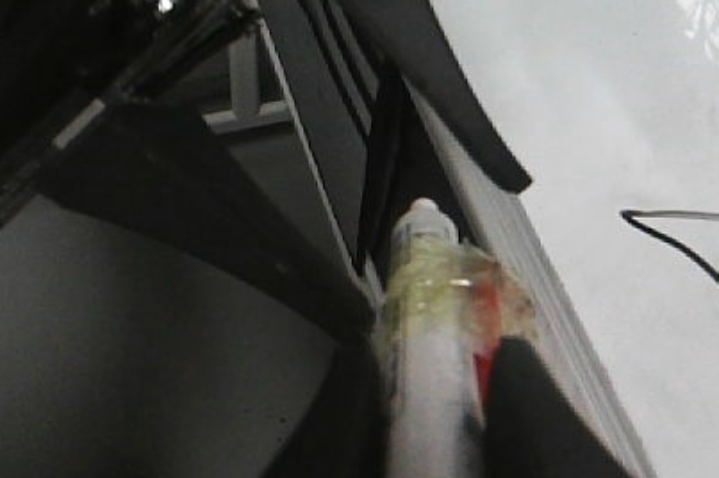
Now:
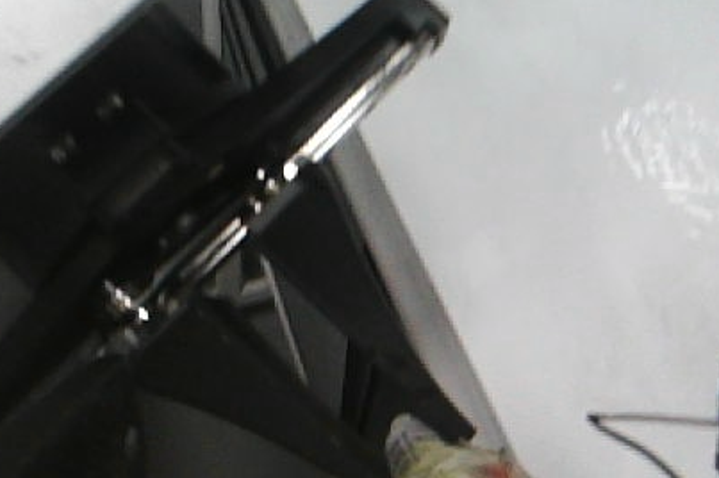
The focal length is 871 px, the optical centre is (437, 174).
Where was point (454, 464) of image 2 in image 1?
moved
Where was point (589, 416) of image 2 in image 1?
[623, 213]
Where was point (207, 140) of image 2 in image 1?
moved
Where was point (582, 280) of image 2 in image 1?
[625, 78]
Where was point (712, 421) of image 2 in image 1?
out of view
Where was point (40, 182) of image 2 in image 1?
moved
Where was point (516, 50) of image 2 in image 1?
out of view
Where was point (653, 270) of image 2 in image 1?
[704, 66]
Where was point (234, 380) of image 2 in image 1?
moved
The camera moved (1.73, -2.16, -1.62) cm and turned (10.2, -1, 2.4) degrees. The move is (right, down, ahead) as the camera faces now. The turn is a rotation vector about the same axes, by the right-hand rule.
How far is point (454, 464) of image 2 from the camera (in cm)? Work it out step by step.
Match in image 1: it moved, so can't triangulate
Depth ≈ 17.4 cm
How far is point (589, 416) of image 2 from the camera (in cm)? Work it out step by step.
Match in image 1: (623, 213)
Lens distortion: small
With the camera's turn undone = (623, 213) rotated by (-10.2, 1, -2.4) degrees = (648, 363)
Shift in x = 648 - 589 = 59 px
Pixels from centre = 648 - 437 = 211 px
Depth = (focal length × move right - pixels from centre × move ahead) / shift = (871 × 1.73 - 211 × (-1.62)) / 59 = (1506.83 - (-341.82)) / 59 = 1848.65 / 59 = 31.3 cm
